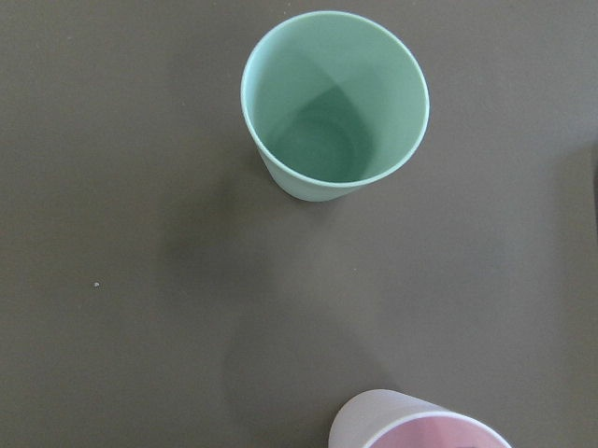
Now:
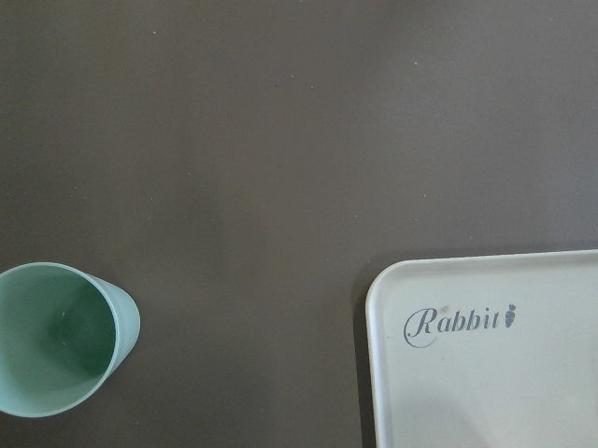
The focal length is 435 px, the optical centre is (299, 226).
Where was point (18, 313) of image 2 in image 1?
[272, 78]
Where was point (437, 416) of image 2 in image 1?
out of view
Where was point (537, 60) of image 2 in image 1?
out of view
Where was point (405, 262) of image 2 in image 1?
out of view
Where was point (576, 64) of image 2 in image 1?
out of view
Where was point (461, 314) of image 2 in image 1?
out of view
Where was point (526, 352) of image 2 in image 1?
out of view
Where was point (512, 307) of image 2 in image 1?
out of view
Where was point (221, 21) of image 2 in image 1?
out of view
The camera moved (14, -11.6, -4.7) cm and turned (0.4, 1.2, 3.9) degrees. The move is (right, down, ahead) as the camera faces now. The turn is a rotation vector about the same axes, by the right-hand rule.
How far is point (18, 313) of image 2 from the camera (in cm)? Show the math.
In image 1: (272, 78)
Lens distortion: small
With the camera's turn undone = (272, 78) rotated by (-0.4, -1.2, -3.9) degrees = (253, 84)
Shift in x = 253 − 18 = 235 px
Pixels from centre = 253 − 299 = -46 px
Depth = (focal length × move right − pixels from centre × move ahead) / shift = (435 × 14 − (-46) × (-4.7)) / 235 = (6090 − 216.2) / 235 = 5873.8 / 235 = 25.0 cm
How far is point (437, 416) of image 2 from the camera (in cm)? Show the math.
In image 1: out of view, so can't triangulate
Estimated depth ≈ 31.1 cm
